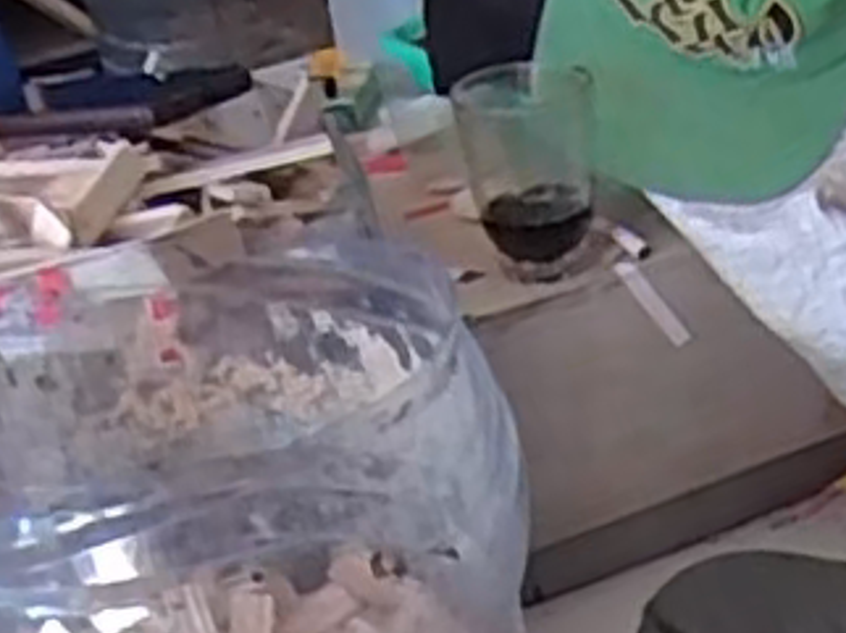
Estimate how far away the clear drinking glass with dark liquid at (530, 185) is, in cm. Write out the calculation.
Endpoints: (507, 64), (558, 277)
Actual size ≈ 11.5 cm
Size in pixels = √((558 − 507)² + (277 − 64)²) = 219 px
Focal length ≈ 1470 px
Depth = focal length × actual size ÷ size in pixels = 1470 × 11.5 ÷ 219 = 77.2 cm
